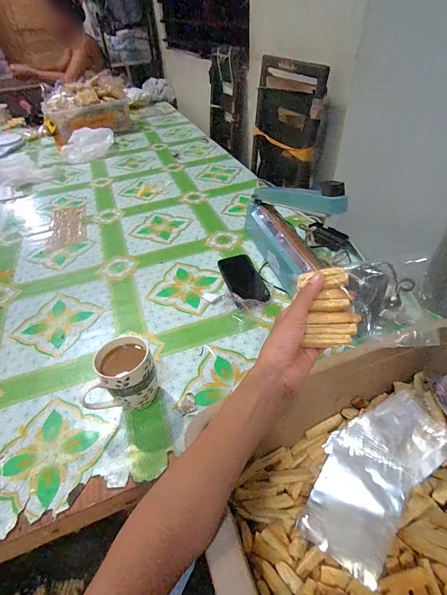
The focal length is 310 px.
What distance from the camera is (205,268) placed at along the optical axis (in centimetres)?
76.8

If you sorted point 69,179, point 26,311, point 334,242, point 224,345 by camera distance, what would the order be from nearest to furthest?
point 224,345 → point 26,311 → point 334,242 → point 69,179

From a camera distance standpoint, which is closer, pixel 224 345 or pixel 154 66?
pixel 224 345

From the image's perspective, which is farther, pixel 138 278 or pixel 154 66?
pixel 154 66

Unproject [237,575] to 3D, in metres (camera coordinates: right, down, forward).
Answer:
(0.012, 0.240, 0.261)

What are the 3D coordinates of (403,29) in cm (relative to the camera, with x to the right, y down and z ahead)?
(30.5, -45.5, 52.8)

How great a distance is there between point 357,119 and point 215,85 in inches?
40.51

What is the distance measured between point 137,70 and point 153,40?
0.21 meters

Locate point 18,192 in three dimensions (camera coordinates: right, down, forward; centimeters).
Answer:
(-78.5, -40.3, 117.7)

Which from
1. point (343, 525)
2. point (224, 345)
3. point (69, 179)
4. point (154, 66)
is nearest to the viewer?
point (343, 525)

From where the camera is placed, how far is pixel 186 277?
74.9cm

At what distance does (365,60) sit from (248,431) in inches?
27.73

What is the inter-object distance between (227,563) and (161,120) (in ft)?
6.72

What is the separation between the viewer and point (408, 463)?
429 mm

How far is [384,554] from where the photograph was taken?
36.4 cm

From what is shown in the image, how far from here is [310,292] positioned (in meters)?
0.33

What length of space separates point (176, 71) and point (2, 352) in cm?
222.6

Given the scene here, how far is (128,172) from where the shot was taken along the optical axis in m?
1.27

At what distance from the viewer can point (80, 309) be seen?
697 mm

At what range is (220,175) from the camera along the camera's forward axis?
1194mm

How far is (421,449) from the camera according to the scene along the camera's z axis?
432 mm

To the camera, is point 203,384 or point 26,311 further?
point 26,311

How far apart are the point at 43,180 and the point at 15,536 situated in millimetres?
1208
